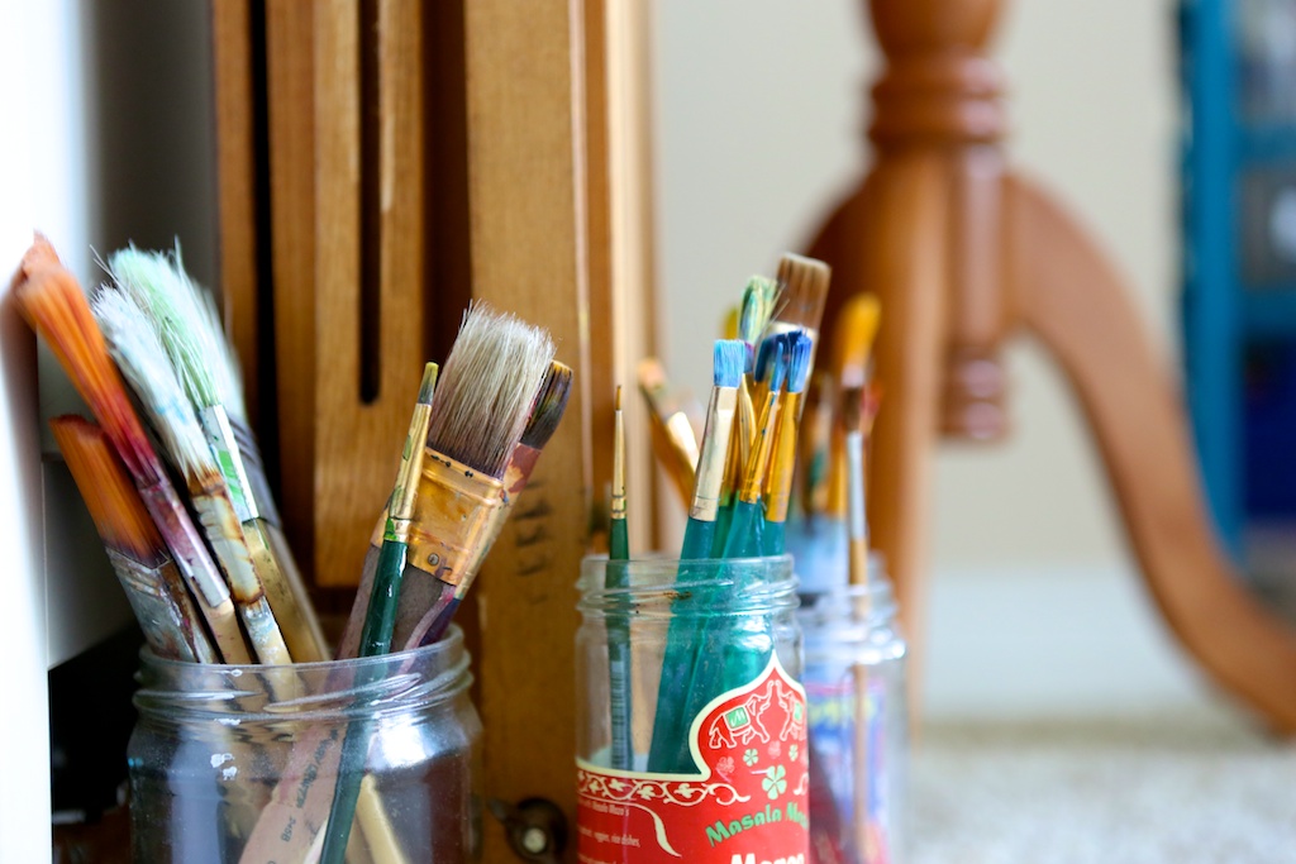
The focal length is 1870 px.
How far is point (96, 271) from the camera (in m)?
0.536
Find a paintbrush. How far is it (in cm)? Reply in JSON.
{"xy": [699, 545], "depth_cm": 49.0}
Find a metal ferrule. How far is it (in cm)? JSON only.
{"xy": [453, 519], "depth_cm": 47.6}
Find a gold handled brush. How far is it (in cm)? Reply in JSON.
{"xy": [123, 429], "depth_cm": 46.1}
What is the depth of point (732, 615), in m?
0.487
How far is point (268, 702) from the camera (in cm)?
46.8
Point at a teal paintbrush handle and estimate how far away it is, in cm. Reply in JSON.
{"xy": [725, 636], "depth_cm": 48.6}
